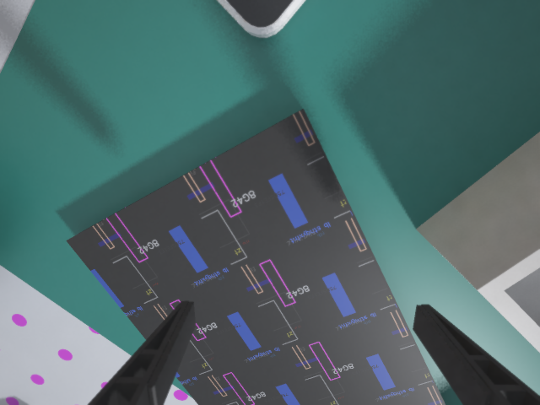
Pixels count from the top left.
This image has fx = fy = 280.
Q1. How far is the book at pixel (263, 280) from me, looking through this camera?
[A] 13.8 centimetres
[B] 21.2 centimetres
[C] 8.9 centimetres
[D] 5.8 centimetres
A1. [A] 13.8 centimetres

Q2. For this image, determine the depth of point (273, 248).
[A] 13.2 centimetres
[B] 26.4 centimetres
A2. [A] 13.2 centimetres

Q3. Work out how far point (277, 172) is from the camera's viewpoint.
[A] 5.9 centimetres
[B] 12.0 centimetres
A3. [B] 12.0 centimetres

